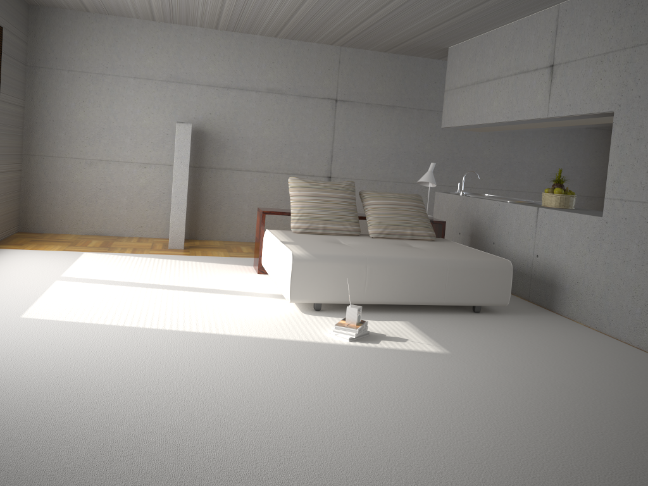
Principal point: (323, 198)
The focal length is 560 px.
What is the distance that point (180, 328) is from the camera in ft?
13.5

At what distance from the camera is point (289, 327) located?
436cm

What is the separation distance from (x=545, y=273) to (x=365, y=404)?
3421 millimetres

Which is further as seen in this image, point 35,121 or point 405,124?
point 405,124

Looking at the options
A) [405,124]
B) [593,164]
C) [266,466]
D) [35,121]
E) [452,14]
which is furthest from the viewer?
[593,164]

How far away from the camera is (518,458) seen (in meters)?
2.60

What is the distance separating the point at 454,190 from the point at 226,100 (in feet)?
13.2

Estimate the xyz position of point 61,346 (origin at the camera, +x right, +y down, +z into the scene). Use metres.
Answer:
(-1.67, 0.94, 3.56)

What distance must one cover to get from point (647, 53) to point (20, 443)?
5.12 metres

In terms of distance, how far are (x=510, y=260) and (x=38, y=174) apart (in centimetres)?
639

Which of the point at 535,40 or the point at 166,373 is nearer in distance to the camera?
the point at 166,373

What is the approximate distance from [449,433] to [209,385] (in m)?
1.32

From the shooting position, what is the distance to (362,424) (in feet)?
9.24

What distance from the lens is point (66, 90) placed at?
25.8 ft

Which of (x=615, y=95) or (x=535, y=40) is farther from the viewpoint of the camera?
(x=535, y=40)

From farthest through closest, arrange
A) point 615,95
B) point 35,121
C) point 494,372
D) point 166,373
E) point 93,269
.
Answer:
point 35,121, point 93,269, point 615,95, point 494,372, point 166,373

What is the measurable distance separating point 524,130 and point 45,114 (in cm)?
660

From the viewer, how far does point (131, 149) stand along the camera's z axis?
8120mm

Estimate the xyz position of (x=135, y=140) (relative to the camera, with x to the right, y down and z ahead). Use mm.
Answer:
(-2733, -843, 8120)

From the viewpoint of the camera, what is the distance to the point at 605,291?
4945mm

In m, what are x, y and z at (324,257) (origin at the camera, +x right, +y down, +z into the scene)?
(0.01, 0.51, 4.82)

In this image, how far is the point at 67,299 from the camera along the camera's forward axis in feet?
15.3

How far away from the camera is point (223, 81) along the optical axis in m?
8.36
